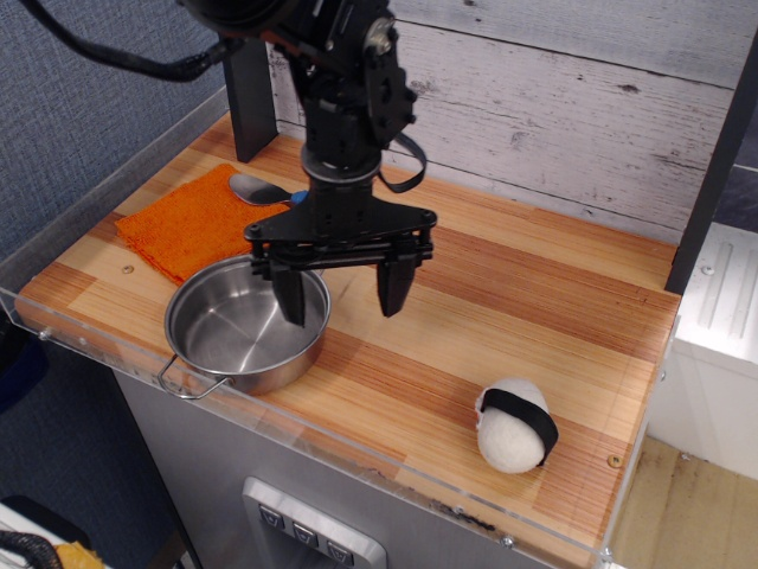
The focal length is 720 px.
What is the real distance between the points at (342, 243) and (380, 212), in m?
0.030
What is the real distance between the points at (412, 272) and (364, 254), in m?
0.029
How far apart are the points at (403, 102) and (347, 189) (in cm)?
4.9
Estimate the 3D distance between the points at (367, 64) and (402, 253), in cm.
12.1
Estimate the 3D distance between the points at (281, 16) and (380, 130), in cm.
10.5
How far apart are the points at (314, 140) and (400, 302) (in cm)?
11.9
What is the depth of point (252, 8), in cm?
22.2
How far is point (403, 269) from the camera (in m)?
0.394
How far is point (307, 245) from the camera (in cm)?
39.5
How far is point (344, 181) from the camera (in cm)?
33.7
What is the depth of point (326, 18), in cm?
26.4
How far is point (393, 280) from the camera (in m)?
0.399
